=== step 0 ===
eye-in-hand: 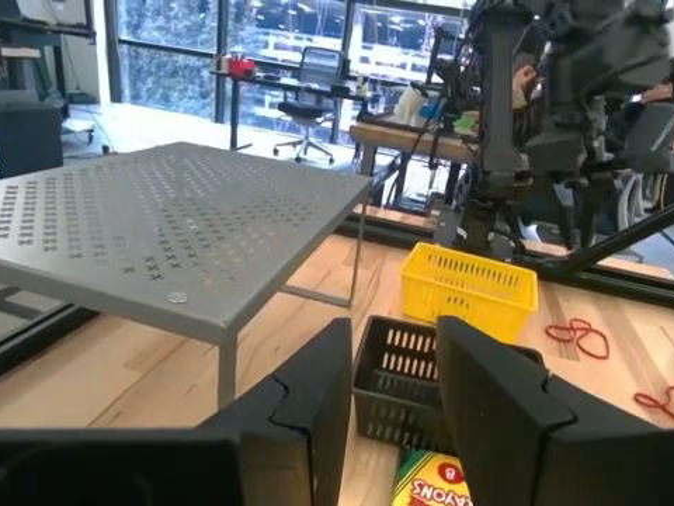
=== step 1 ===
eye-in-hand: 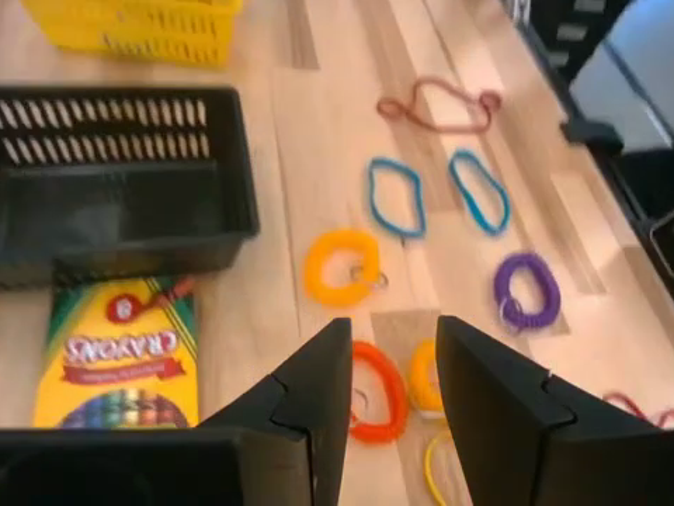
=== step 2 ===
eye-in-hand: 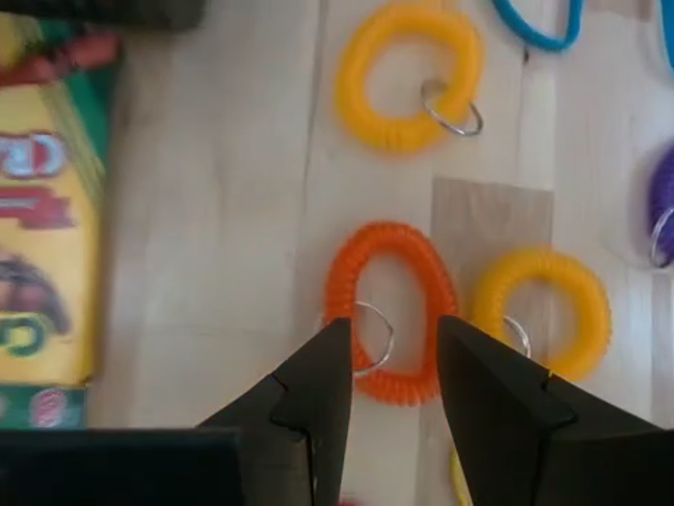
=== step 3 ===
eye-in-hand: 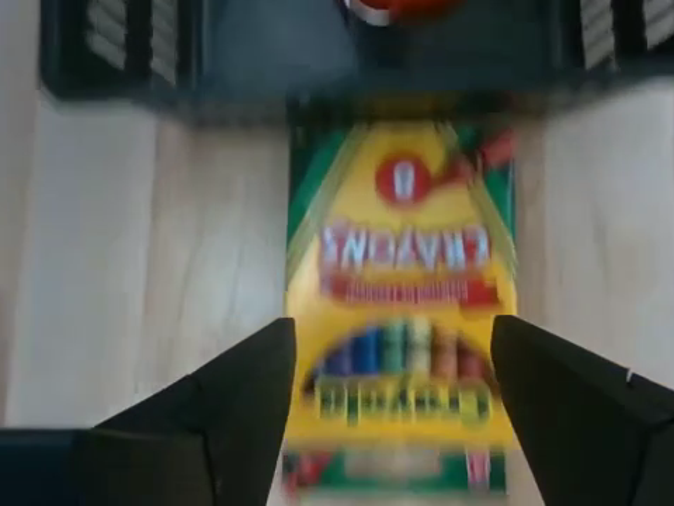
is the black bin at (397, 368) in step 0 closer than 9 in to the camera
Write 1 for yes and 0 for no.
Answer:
0
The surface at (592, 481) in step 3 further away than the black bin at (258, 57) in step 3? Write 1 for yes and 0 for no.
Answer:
0
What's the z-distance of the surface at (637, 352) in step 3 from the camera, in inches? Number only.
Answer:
5.5
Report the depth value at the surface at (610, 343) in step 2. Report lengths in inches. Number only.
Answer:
6.3
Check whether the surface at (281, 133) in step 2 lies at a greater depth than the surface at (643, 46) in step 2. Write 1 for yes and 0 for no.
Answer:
0
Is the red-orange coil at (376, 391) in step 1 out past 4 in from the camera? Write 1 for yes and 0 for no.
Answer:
1
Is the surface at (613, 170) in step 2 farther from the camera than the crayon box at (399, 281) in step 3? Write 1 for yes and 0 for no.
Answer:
1
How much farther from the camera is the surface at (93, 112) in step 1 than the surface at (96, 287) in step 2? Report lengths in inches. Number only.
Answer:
5.6
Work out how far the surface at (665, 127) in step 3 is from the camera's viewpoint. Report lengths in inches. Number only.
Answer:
5.8
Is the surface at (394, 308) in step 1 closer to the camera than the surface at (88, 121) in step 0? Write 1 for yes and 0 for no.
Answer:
1
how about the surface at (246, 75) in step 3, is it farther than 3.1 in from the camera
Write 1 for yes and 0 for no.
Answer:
1
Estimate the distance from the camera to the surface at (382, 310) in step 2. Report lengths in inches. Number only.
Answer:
5.7
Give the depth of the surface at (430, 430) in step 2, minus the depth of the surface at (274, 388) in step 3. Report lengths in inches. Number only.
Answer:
2.3
